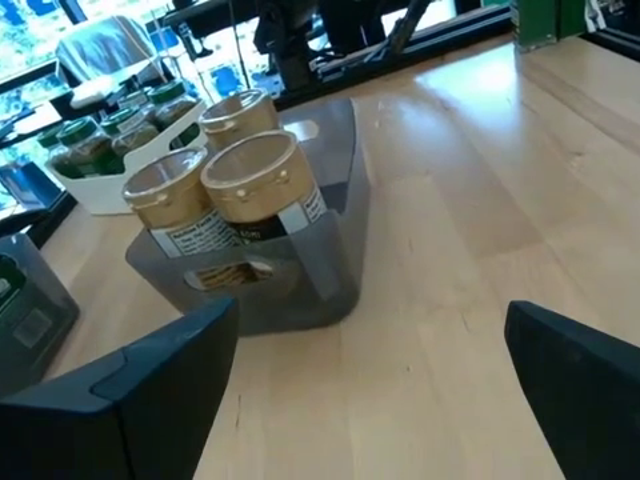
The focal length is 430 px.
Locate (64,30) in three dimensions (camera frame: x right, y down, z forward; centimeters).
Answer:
(-158.3, -130.2, 272.5)

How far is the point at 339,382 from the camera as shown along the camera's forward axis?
241mm

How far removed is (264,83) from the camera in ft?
2.317

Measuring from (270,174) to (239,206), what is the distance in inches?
0.95

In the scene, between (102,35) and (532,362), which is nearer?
(532,362)

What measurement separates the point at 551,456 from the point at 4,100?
11.484 feet

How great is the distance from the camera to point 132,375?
6.6 cm

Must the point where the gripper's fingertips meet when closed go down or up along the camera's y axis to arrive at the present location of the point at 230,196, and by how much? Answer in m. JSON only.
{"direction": "up", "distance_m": 0.043}

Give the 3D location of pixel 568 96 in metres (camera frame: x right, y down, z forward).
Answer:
(0.234, -0.135, 0.398)

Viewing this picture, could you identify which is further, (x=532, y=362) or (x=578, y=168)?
(x=578, y=168)

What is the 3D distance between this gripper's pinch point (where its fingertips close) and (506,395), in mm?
131

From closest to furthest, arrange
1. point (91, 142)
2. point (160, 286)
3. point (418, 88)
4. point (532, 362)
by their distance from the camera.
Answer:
point (532, 362) < point (160, 286) < point (91, 142) < point (418, 88)

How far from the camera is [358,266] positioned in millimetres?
299

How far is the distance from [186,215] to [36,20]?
341.7 cm

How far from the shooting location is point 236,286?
0.264 m

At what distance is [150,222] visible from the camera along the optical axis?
0.837 ft

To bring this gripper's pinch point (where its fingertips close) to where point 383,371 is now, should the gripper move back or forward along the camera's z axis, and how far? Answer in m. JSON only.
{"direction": "forward", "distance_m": 0.128}

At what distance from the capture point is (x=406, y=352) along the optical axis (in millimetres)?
241

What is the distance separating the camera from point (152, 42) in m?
2.742

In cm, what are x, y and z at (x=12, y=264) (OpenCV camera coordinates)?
(-23.9, 1.9, 34.0)

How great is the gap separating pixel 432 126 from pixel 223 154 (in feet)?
0.880

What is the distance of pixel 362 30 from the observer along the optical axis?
0.875 m

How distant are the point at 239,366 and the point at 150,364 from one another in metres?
0.218

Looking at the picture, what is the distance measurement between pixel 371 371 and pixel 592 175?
8.47 inches

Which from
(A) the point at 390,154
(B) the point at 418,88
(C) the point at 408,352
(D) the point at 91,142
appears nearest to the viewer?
(C) the point at 408,352

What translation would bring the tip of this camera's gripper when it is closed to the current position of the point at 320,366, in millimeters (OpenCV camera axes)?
(-13, 54, 146)
